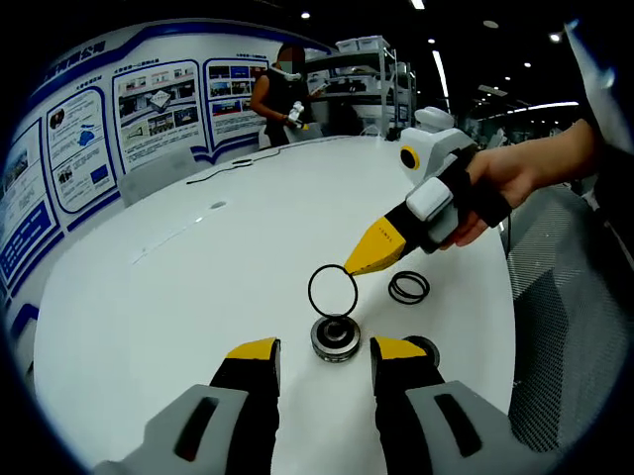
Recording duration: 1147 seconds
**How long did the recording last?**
The recording lasted 1147 seconds.

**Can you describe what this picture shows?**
A fisheye view over a white table shows a hand-held gripper with a yellow tip holding a thin black ring above a round metal part, with another person and wall posters in the background.

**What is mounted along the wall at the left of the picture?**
Blue and white posters

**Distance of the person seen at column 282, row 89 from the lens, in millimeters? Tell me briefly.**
Approximately 1321 millimeters.

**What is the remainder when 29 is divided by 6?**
The remainder is 5.

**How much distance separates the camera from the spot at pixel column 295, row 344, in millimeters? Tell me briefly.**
Approximately 175 millimeters.

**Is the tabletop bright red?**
No, it's white.

